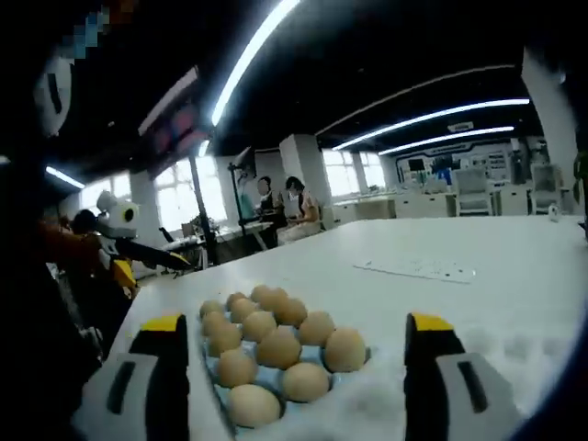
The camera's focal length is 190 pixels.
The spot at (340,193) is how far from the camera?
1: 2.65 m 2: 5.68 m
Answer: 2: 5.68 m
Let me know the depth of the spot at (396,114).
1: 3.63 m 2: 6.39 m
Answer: 1: 3.63 m
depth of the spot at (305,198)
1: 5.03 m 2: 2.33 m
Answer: 2: 2.33 m
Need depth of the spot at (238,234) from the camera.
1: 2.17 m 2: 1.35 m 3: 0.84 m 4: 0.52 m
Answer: 1: 2.17 m
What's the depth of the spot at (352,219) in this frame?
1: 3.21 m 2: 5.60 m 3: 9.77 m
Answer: 1: 3.21 m
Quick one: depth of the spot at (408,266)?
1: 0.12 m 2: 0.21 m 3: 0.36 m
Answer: 3: 0.36 m
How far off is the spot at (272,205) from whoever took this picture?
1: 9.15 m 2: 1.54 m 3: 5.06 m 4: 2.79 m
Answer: 4: 2.79 m
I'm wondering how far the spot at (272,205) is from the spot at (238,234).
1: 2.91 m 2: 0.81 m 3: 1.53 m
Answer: 2: 0.81 m
